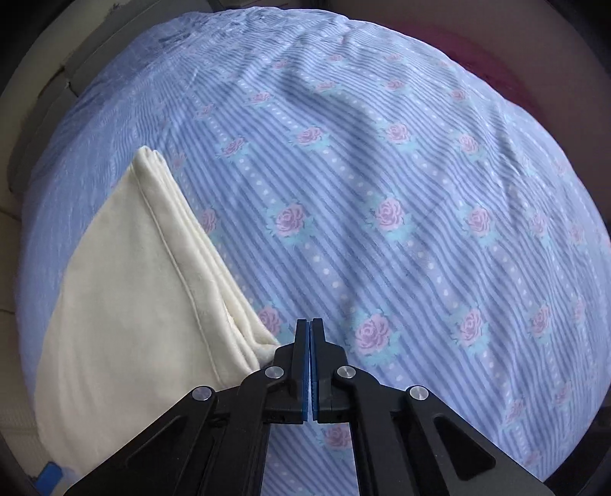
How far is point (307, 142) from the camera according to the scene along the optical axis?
0.16 meters

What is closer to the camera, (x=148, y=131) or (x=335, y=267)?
(x=335, y=267)

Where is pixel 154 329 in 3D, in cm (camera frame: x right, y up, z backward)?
(-10.9, -4.9, -13.8)

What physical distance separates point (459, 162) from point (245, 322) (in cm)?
18.5

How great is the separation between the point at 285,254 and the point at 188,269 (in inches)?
2.53

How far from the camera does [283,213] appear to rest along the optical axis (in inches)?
5.98

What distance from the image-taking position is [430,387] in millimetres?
108

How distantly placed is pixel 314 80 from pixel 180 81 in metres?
0.26

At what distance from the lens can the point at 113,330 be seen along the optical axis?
14.2cm

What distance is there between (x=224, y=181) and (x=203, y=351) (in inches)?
4.90

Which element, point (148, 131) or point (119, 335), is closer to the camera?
point (119, 335)

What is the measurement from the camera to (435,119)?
151mm

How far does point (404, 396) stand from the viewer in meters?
0.06

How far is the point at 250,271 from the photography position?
146mm

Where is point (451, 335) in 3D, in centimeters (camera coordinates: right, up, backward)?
(8.5, -4.4, -11.4)

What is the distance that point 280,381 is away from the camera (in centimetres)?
7.1

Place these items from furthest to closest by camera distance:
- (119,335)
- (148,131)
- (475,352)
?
(148,131), (119,335), (475,352)

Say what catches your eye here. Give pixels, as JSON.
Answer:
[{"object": "pants", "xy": [133, 286]}]
